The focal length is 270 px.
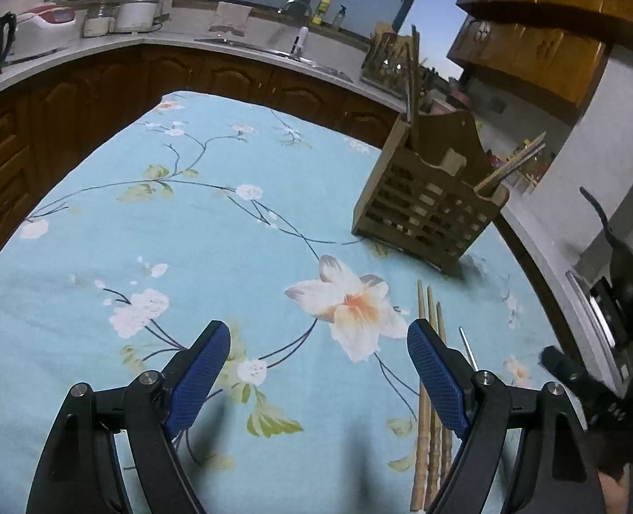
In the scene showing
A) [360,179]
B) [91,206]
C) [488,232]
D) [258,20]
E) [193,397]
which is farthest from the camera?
[258,20]

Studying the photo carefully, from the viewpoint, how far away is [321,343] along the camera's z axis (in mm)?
200

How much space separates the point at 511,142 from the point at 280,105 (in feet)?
4.10

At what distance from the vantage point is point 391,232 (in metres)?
0.31

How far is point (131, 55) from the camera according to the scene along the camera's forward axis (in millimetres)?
786

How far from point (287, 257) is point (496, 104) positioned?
71.00 inches

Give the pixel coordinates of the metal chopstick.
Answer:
(467,349)

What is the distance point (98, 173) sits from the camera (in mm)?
221

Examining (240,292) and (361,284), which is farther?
(361,284)

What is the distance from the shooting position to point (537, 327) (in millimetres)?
342

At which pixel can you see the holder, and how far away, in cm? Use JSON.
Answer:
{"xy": [426, 207], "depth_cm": 28.0}

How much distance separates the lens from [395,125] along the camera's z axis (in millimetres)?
278

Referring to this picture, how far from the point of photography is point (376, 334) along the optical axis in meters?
0.23

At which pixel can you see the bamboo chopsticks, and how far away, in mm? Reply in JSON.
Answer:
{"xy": [422, 431], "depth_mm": 170}

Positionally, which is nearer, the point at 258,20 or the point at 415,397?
the point at 415,397

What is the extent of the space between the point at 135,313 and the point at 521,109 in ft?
5.89

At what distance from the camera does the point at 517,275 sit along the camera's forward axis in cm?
43.9

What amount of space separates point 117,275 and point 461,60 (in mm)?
1974

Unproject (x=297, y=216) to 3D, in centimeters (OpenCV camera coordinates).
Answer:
(-2.1, -4.4, 29.7)

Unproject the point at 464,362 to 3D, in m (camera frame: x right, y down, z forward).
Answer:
(0.051, 0.036, 0.079)
